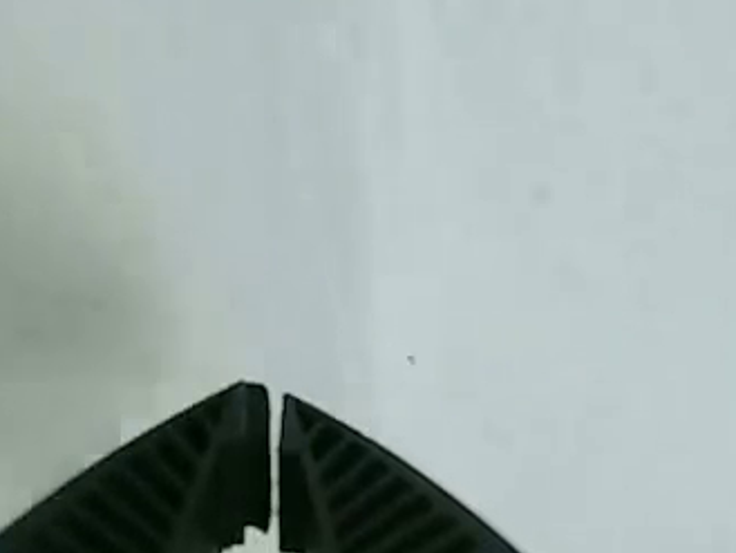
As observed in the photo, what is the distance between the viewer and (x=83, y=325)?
15.0 cm

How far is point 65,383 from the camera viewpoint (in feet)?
0.495

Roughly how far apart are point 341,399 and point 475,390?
0.070 ft

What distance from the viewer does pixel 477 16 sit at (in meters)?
0.150

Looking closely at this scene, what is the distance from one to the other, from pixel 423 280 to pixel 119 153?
0.050 m

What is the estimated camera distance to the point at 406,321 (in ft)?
0.516

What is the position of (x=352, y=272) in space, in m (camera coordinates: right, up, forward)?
(-0.002, 0.001, 0.155)

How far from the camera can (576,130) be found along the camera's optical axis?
0.512ft

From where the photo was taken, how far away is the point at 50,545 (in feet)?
0.318

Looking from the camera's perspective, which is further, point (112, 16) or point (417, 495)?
point (112, 16)

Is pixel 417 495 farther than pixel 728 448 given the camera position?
No

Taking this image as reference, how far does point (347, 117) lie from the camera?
150 mm

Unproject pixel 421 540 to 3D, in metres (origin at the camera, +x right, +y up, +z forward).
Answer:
(0.005, -0.026, 0.103)

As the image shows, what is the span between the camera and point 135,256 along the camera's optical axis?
0.488 feet

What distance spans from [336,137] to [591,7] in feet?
0.138

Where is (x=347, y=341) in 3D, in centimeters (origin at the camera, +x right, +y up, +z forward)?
(-0.3, -1.0, 15.7)

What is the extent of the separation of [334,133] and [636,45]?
0.047 metres

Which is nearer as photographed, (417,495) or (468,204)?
(417,495)

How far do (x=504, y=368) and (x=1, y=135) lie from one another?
8.4 cm

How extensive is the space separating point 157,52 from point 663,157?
0.255ft

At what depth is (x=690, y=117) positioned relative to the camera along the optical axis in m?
0.158
